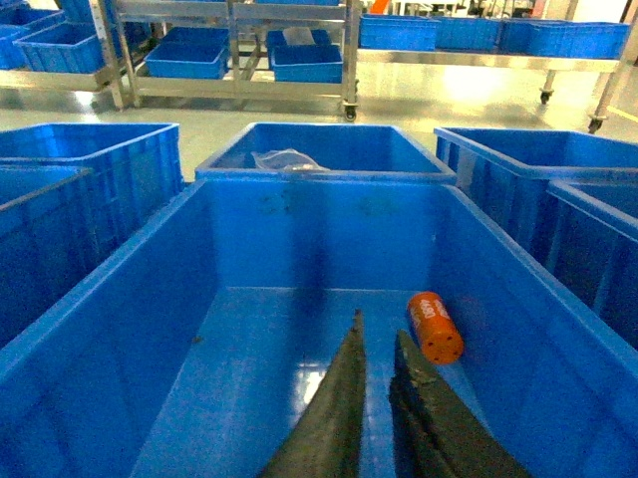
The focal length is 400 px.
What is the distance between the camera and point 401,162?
31.27 inches

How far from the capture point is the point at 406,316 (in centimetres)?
50.7

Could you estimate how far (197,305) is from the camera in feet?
1.534

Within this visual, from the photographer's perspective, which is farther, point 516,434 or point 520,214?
point 520,214

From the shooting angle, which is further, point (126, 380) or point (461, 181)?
point (461, 181)

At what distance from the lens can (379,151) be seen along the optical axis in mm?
929

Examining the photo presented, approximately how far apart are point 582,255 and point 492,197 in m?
0.218

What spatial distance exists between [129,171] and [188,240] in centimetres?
35.5

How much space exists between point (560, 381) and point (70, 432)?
0.968 ft

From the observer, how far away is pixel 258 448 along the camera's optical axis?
34.0 cm

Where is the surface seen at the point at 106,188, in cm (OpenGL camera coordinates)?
(-34.0, 9.2, -61.7)

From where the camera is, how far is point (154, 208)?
80.0 cm

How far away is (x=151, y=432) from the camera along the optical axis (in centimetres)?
34.6

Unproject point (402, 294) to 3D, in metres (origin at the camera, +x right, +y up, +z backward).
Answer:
(0.104, -0.063, -0.550)

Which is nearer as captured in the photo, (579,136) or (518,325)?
(518,325)

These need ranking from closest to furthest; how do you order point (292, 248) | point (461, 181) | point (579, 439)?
1. point (579, 439)
2. point (292, 248)
3. point (461, 181)

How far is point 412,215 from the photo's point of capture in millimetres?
514

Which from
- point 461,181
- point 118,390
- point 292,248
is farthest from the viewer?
point 461,181

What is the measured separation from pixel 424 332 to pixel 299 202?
0.219 meters

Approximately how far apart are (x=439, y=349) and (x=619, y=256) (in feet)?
0.660

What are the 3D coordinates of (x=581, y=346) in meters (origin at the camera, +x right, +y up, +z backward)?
(0.148, -0.057, -0.230)

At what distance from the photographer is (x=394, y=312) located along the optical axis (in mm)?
516

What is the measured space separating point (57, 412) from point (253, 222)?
1.086 feet
